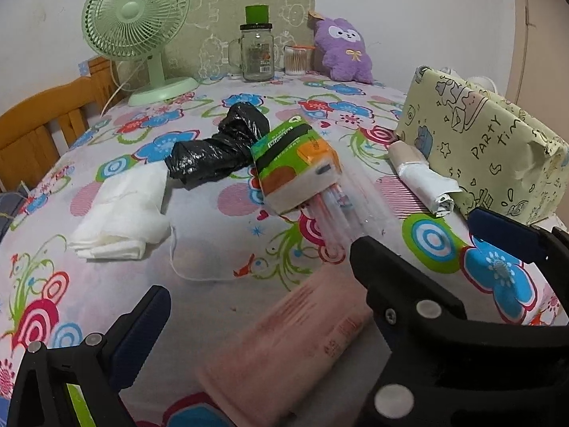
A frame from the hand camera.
If a flash went off at the camera, which object would its light reach first, the pink packet at (x=288, y=350) or the tissue pack?
(a) the pink packet
(b) the tissue pack
-> a
Cutting a taut straight cable from the camera to each object, which object, the pink packet at (x=288, y=350) or the tissue pack, gets the longer cable?
(a) the pink packet
(b) the tissue pack
-> b
If this image were split down the middle into two tiles, which tile would hold the part of the folded white cloth at (x=125, y=214), left or right?
(a) left
(b) right
-> a
In a NumPy image array indexed as img[row, col] with row 0 at the top, is the row index of the tissue pack larger than that of the pink packet at (x=288, y=350)?
(a) yes
(b) no
-> b
